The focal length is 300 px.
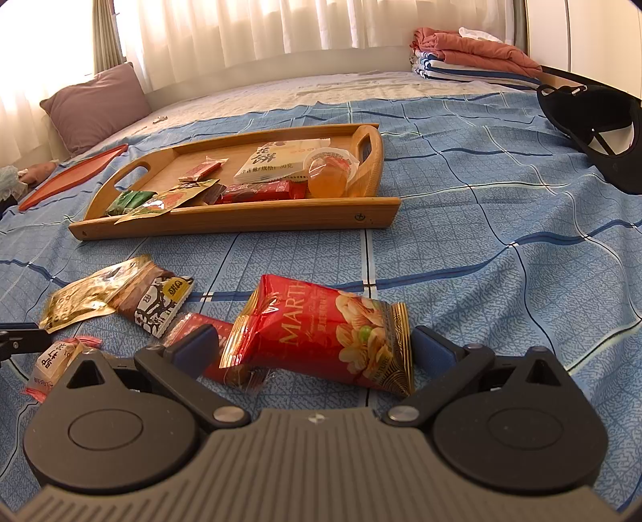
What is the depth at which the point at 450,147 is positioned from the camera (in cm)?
34.8

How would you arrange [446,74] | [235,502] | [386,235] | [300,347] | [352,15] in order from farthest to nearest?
[352,15] > [446,74] > [386,235] > [300,347] > [235,502]

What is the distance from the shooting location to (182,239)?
256 millimetres

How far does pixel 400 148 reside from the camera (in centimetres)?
36.9

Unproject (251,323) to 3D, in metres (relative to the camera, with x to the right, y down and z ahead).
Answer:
(-0.027, 0.027, 0.117)

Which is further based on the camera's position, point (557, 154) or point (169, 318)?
point (557, 154)

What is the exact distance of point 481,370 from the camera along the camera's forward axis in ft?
0.231

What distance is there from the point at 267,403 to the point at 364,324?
6.1 centimetres

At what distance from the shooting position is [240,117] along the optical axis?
2.186 feet

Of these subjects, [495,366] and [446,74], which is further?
[446,74]

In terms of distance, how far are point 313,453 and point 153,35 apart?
1975 mm

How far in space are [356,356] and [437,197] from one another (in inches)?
7.70

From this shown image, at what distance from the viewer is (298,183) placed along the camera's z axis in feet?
0.900

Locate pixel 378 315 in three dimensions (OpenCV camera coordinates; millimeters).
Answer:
(25, 25, 123)

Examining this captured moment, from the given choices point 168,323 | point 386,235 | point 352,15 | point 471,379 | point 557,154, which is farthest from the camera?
point 352,15

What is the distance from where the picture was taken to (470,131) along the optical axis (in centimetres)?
37.5

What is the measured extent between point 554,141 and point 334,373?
0.529m

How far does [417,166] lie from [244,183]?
0.193 m

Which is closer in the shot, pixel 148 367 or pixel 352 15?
pixel 148 367

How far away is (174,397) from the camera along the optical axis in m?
0.062

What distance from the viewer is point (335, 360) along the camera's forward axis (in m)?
0.110

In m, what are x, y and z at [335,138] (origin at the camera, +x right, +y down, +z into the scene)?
(0.024, -0.171, 0.411)

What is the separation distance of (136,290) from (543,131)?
23.57 inches
